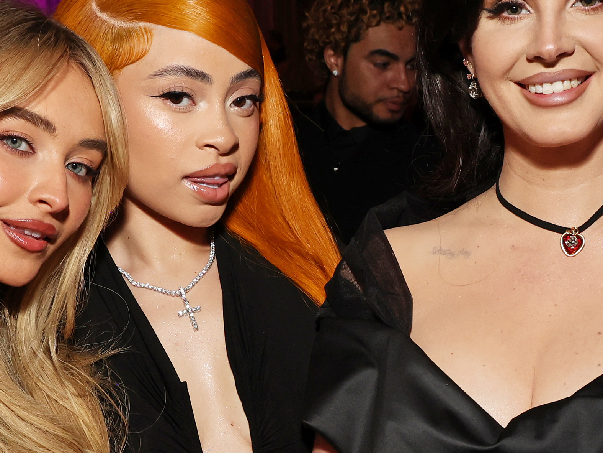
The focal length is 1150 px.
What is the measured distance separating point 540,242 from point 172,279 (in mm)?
724

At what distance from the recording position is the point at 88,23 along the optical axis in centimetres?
214

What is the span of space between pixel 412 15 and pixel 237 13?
245 centimetres

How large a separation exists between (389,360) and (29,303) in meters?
0.63

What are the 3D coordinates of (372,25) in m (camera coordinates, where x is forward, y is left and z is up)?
(4.46, -0.28, 0.77)

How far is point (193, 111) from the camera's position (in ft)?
6.81

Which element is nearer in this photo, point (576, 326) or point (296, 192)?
point (576, 326)

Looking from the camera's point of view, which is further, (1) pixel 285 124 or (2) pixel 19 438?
(1) pixel 285 124

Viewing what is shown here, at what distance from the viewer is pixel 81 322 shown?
206 cm

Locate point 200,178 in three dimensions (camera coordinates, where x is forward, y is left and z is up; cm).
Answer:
(209, 17, 8)

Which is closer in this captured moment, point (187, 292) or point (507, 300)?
point (507, 300)

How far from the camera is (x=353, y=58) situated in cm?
446

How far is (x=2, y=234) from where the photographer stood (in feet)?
5.87

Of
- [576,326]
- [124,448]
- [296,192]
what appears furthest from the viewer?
[296,192]

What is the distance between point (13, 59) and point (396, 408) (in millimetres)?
766

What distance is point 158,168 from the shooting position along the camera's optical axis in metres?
2.07

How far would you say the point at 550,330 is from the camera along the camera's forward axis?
1.68m

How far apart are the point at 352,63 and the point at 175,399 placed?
263cm

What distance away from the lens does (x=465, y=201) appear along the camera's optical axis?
78.4 inches

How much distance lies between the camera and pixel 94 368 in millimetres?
1999

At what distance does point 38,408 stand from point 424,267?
626 mm

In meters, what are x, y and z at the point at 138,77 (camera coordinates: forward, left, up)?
(2.07, 0.28, 0.26)

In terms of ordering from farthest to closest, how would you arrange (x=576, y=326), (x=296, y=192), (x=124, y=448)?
(x=296, y=192), (x=124, y=448), (x=576, y=326)
